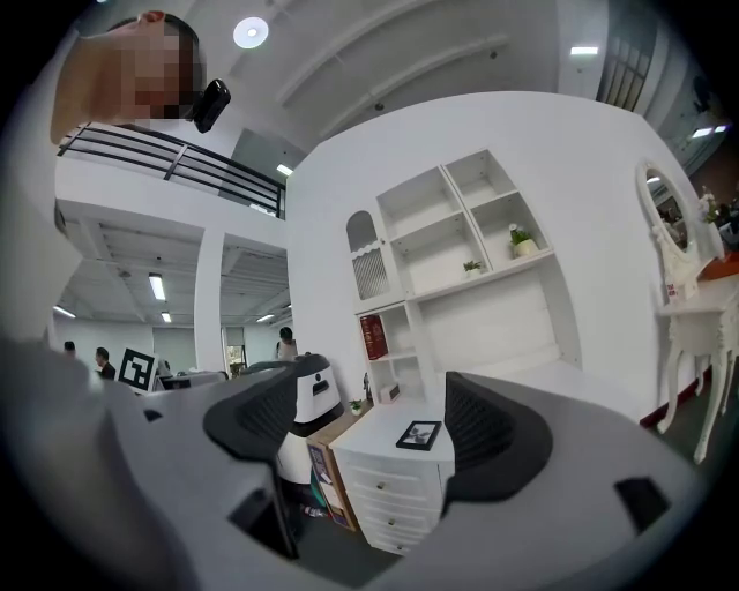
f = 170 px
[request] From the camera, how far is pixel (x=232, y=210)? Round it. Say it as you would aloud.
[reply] One hundred fifty-four centimetres.
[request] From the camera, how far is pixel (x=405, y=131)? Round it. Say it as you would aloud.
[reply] One hundred twenty-three centimetres.
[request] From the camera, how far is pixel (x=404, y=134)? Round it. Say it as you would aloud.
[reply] One hundred twenty-three centimetres.
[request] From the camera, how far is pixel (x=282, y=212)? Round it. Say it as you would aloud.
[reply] Two hundred thirty-four centimetres.
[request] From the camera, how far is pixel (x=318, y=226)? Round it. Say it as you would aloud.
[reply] One hundred seventy-one centimetres.
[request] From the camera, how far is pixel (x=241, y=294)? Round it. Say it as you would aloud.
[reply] Three hundred sixty-seven centimetres.
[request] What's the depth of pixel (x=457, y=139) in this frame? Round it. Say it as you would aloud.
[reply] Ninety-eight centimetres.
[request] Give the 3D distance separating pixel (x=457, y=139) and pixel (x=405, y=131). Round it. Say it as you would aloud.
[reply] Fifty-two centimetres.
